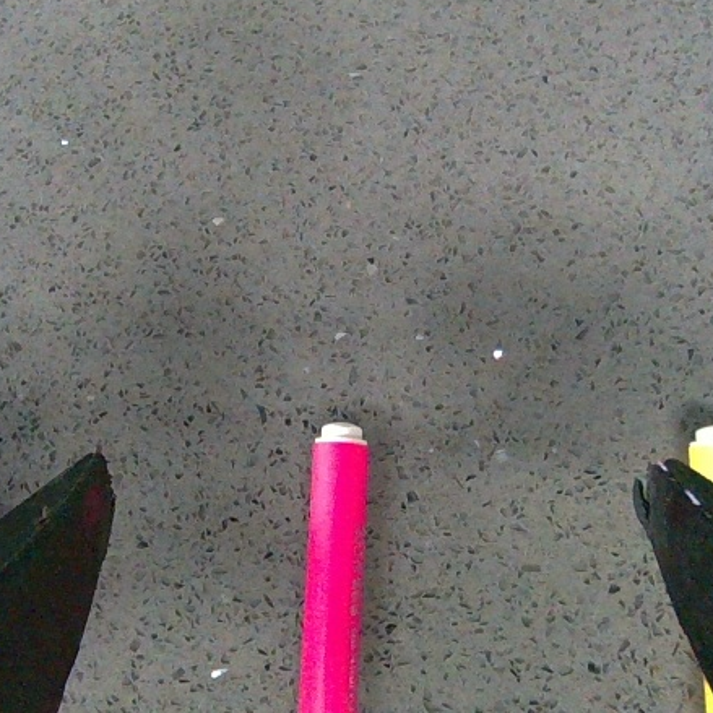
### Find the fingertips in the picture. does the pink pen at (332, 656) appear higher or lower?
lower

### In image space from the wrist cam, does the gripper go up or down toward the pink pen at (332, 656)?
down

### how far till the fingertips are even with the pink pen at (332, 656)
0.025 m

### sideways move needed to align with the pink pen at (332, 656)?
0.004 m left

